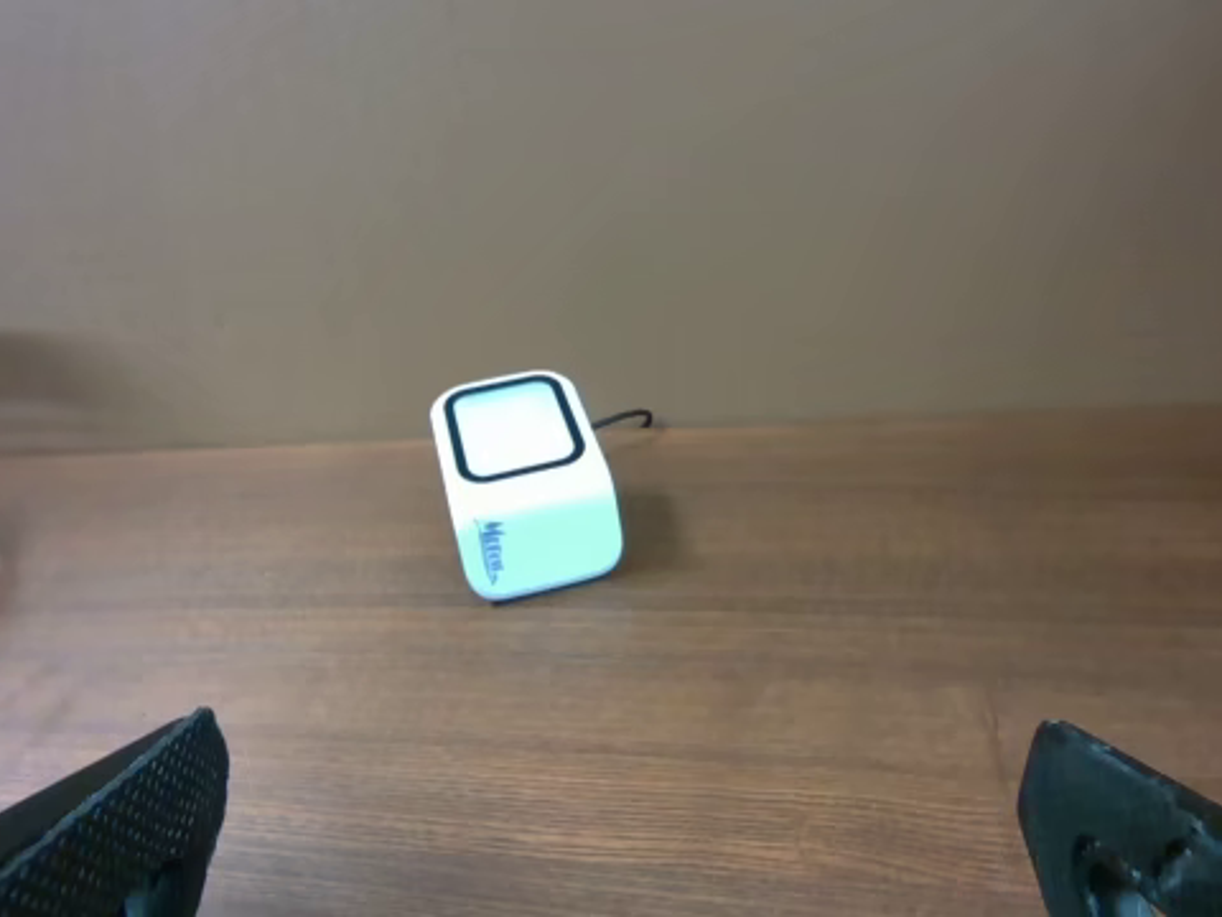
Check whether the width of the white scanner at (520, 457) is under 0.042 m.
no
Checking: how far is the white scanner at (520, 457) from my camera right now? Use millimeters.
460 mm
